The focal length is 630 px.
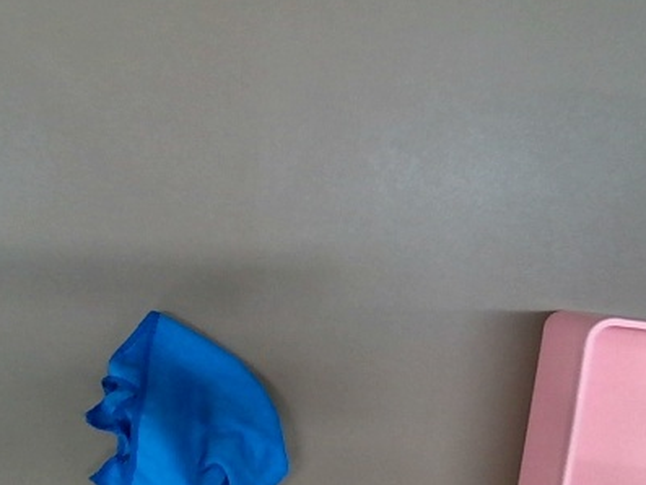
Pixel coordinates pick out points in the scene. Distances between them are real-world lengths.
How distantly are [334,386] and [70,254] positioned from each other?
0.210 metres

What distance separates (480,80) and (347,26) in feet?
0.316

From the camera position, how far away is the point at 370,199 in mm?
438

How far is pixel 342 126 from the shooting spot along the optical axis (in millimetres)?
437

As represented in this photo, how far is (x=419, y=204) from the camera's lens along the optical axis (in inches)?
17.21

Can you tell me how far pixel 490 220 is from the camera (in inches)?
17.15

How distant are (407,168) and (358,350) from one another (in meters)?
0.131

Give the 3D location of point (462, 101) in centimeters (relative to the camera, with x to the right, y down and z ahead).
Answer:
(9.4, -9.4, 43.3)

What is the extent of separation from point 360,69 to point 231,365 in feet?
0.724

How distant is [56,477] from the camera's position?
45.6 centimetres

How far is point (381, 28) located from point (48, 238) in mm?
273

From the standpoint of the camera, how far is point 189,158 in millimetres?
442

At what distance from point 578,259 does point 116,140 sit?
13.00 inches

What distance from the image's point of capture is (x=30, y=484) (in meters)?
0.457

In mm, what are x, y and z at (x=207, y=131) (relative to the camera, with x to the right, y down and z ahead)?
(-79, -76, 441)

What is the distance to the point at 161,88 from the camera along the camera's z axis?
0.441m

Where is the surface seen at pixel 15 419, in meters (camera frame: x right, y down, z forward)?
(-0.228, 0.131, 0.455)

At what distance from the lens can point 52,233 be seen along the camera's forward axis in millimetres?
448
